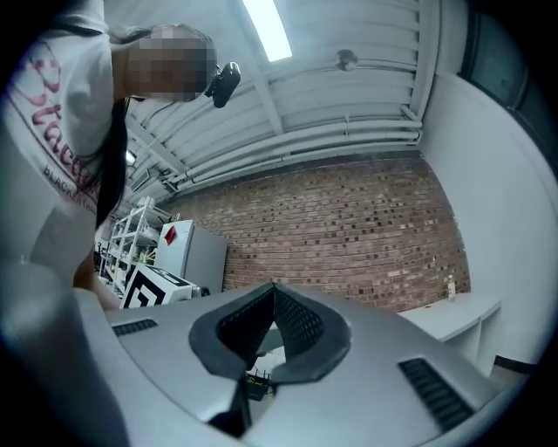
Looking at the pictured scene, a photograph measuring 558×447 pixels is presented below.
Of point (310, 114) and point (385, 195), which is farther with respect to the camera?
point (310, 114)

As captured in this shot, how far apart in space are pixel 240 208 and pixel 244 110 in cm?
128.7

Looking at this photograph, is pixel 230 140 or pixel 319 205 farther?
pixel 230 140

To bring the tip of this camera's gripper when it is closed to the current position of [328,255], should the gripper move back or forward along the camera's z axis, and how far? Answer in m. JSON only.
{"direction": "forward", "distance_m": 1.053}

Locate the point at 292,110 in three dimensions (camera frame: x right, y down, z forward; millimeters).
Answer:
(200, -1385, 1370)

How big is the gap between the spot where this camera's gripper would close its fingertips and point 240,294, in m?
0.03

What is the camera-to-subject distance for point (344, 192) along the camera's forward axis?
1.34 meters

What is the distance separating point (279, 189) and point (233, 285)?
127.8cm

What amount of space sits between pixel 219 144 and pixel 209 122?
0.39 metres

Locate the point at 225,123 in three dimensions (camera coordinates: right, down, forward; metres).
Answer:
(-0.704, -1.326, 1.499)

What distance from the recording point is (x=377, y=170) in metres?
1.30

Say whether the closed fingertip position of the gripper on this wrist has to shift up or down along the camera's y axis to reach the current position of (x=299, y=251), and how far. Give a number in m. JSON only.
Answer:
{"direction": "down", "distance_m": 0.260}

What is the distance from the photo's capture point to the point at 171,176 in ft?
6.81

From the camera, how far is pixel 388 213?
1.09 metres

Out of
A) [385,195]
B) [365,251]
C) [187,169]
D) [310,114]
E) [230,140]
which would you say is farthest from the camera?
[187,169]

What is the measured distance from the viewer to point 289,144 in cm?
159.5

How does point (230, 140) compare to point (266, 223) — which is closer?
point (266, 223)

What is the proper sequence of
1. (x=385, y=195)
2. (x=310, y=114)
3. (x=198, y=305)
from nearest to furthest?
(x=198, y=305), (x=385, y=195), (x=310, y=114)

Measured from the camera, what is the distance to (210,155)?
2.01 meters

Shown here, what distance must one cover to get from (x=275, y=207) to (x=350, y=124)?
1269 millimetres

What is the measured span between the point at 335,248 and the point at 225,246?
1187 mm

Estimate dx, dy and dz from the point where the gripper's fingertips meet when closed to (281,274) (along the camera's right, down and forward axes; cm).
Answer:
(5.1, 48.1, 112.3)

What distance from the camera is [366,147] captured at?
52.73 inches

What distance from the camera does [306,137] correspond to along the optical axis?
59.02 inches

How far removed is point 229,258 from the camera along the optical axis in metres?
1.49

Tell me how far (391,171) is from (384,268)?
3.745ft

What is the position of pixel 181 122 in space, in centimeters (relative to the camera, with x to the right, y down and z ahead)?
(-135.5, -139.2, 137.1)
